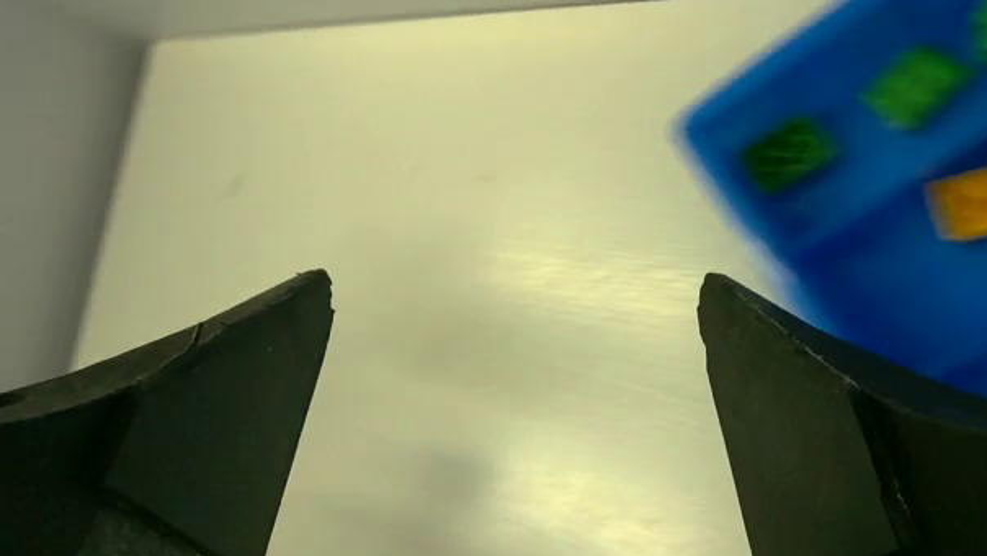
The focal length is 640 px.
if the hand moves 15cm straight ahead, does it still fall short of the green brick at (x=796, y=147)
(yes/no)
Yes

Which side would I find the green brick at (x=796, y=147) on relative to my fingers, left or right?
Right

